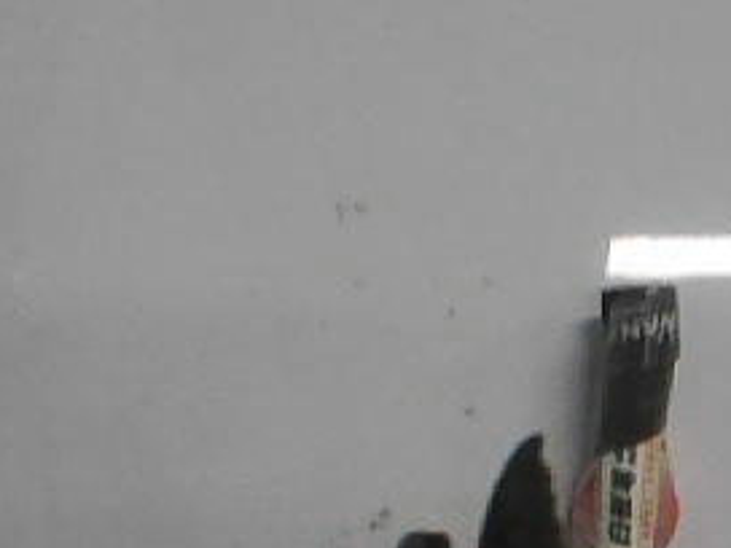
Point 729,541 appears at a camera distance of 0.370 meters.
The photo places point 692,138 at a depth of 0.371 meters.
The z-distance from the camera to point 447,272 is 0.380 meters.
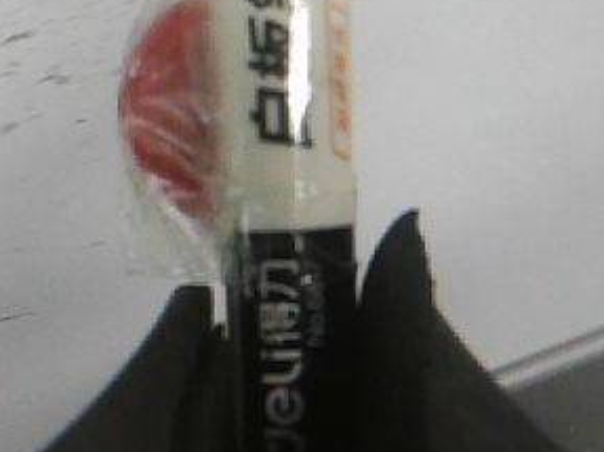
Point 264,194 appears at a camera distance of 0.107 meters.
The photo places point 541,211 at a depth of 0.360 meters.
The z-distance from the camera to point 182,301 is 0.109 meters.
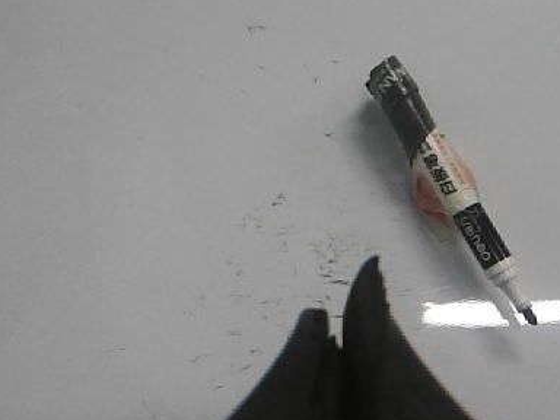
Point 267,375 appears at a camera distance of 0.090 meters.
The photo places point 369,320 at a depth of 0.109 meters.
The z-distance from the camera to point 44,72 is 0.380 meters.
